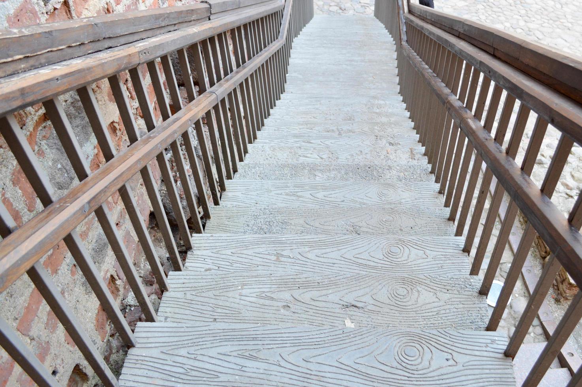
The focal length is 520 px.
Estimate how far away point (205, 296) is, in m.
1.882
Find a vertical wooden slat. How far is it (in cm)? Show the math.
Location: (102, 210)
Endpoints: (49, 100), (152, 320)
Apparent size = sqrt((152 - 49)^2 + (320 - 100)^2) = 243 px
Actual size ≈ 69.4 cm
Distance from the camera = focal length * actual size / apparent size = 520 * 69.4 / 243 = 148.5 cm
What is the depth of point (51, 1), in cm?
165.7
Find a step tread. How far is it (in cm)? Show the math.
Location: (325, 298)
Endpoints: (162, 298), (486, 305)
Apparent size = sqrt((486 - 162)^2 + (305 - 298)^2) = 324 px
Actual size ≈ 114.5 cm
Distance from the camera = focal length * actual size / apparent size = 520 * 114.5 / 324 = 183.8 cm
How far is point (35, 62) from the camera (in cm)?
123.9
